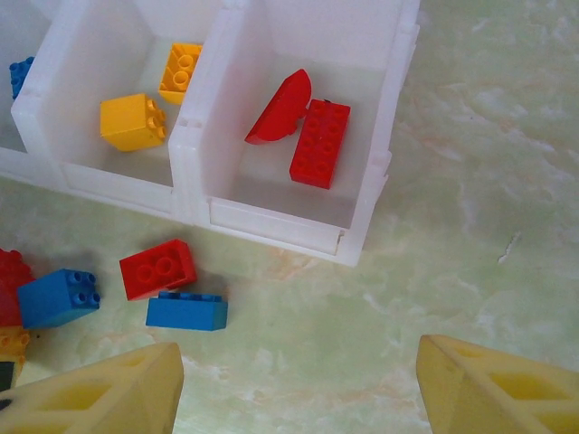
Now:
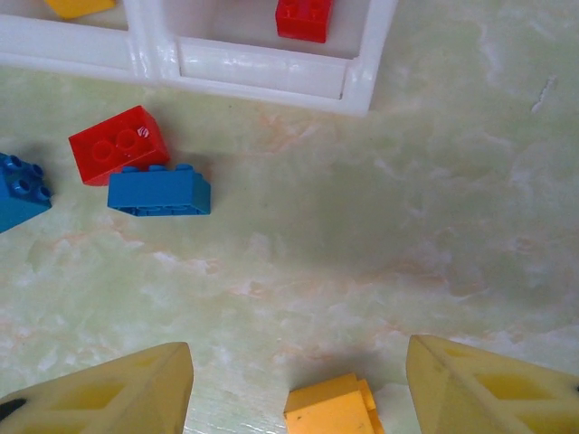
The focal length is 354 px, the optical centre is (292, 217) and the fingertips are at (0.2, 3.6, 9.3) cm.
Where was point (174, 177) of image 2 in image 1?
[199, 307]
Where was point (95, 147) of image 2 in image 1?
[139, 270]
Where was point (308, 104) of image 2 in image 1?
[309, 253]
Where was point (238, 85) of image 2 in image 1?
[255, 235]
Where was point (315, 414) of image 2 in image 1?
out of view
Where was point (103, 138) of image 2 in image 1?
[146, 263]
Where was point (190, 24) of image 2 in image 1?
[221, 178]
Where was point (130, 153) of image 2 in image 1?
[167, 277]
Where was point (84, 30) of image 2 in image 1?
[140, 183]
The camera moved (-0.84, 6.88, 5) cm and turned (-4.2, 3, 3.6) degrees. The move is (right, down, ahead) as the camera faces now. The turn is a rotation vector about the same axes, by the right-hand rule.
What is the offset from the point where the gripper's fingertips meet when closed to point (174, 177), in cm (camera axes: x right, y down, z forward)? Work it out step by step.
Same point in image 1: (199, 307)
Lens distortion: small
With the camera's turn undone = (199, 307) rotated by (4.2, -3, -3.6) degrees = (186, 287)
Disparity in y = 287 - 177 = 110 px
Pixels from centre = 287 - 217 = 70 px
Depth = (focal length * move down - pixels from centre * move ahead) / disparity = (354 * 6.88 - 70 * 5) / 110 = (2435.52 - 350) / 110 = 2085.52 / 110 = 19.0 cm
Right of the camera = (x - centre x) * depth / focal length = (174 - 292) * 19.0 / 354 = -6.3 cm
Down from the camera = (y - centre y) * depth / focal length = (177 - 217) * 19.0 / 354 = -2.1 cm
From the fingertips = (right, down, depth) - fingertips = (-6.3, -2.1, 19.0) - (0.2, 3.6, 9.3) = (-6.5, -5.7, 9.7) cm
Between the fingers? no
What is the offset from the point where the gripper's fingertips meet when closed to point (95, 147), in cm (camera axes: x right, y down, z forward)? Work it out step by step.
Same point in image 1: (139, 270)
Lens distortion: small
With the camera's turn undone = (139, 270) rotated by (4.2, -3, -3.6) degrees = (121, 255)
Disparity in y = 255 - 147 = 108 px
Pixels from centre = 255 - 217 = 38 px
Depth = (focal length * move down - pixels from centre * move ahead) / disparity = (354 * 6.88 - 38 * 5) / 108 = (2435.52 - 190) / 108 = 2245.52 / 108 = 20.8 cm
Right of the camera ≈ -11.7 cm
Down from the camera ≈ -4.2 cm
From the fingertips = (right, down, depth) - fingertips = (-11.7, -4.2, 20.8) - (0.2, 3.6, 9.3) = (-11.9, -7.8, 11.5) cm
Between the fingers? no
